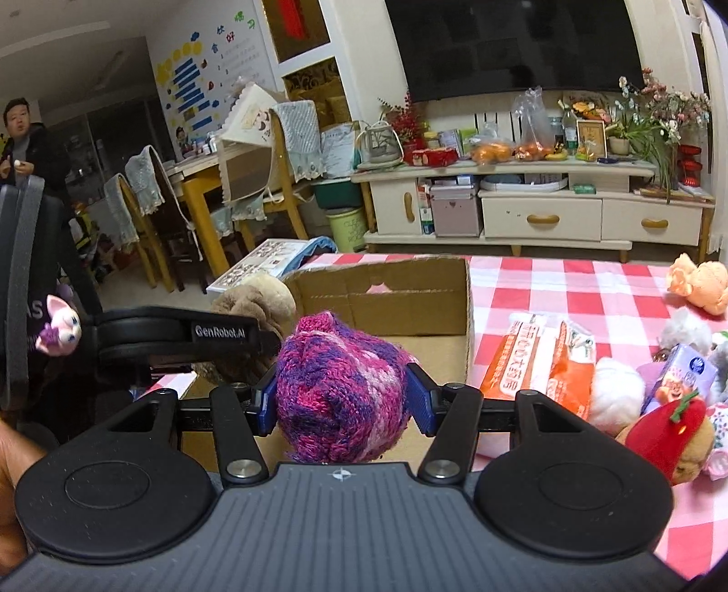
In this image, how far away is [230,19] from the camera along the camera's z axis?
169.5 centimetres

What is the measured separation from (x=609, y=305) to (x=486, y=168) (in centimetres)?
101.5

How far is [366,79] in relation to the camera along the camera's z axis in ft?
4.92

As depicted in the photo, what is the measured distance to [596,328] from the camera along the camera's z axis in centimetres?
27.3

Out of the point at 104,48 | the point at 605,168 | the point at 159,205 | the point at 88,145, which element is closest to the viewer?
the point at 605,168

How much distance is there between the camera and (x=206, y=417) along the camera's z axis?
86mm

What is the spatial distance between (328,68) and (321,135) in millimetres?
399

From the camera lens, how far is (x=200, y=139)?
8.066 ft

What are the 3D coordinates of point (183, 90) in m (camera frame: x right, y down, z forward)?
(-1.395, -1.691, 2.302)

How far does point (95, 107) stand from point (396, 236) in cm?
379.6

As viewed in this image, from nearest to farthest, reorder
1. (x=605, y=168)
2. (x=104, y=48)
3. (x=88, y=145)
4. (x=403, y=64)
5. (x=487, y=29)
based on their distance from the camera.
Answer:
(x=605, y=168), (x=487, y=29), (x=403, y=64), (x=104, y=48), (x=88, y=145)

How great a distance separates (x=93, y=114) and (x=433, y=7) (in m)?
3.72

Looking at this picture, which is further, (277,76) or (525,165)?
(277,76)

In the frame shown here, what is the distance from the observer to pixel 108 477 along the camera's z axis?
4.4 centimetres

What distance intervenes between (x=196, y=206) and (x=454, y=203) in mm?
1212

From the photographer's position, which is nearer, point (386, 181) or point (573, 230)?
point (573, 230)

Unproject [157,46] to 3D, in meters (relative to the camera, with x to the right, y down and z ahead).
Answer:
(-1.770, -2.261, 2.194)

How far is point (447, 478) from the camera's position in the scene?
53mm

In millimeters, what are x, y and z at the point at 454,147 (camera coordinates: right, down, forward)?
(461, -598, 1309)

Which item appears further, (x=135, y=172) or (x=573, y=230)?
(x=135, y=172)

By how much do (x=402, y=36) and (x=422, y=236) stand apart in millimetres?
963

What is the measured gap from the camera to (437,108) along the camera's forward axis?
139.0cm

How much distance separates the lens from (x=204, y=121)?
7.654 feet
